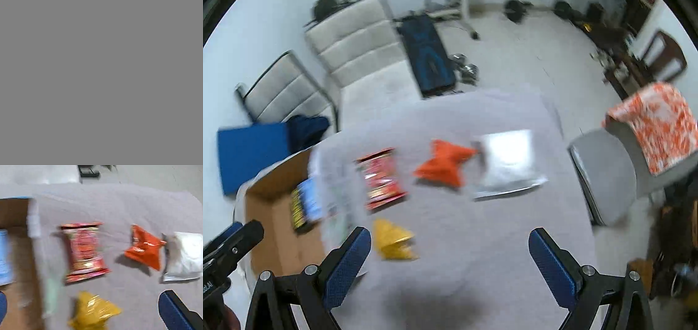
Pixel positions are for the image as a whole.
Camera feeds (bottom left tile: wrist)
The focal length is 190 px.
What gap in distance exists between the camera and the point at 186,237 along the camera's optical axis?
1.273 ft

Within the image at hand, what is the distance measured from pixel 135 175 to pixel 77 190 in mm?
1131

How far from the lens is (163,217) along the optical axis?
438 mm

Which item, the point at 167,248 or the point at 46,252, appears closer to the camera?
the point at 46,252

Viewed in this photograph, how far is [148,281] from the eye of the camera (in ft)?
1.265

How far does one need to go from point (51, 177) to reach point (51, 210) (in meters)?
0.424

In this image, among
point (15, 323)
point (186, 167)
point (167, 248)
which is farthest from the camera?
point (186, 167)

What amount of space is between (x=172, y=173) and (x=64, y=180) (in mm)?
1202

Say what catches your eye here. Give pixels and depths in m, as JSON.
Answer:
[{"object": "white-silver flat pouch", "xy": [185, 257], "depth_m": 0.374}, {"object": "crumpled yellow pouch", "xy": [93, 312], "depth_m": 0.298}, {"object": "orange crumpled pouch", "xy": [144, 249], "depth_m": 0.367}, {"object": "red printed snack packet", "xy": [85, 252], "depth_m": 0.344}]

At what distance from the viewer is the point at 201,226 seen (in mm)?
477

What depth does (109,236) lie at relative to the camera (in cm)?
38.3

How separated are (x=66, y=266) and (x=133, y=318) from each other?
0.565 ft

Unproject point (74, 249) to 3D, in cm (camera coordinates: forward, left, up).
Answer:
(33.6, 4.9, -0.3)

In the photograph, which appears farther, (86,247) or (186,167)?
(186,167)

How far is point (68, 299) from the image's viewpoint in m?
0.332

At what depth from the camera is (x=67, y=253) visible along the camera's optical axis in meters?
0.350

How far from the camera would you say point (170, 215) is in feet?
1.465

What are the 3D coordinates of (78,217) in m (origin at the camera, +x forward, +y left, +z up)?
(0.373, 0.047, 0.062)
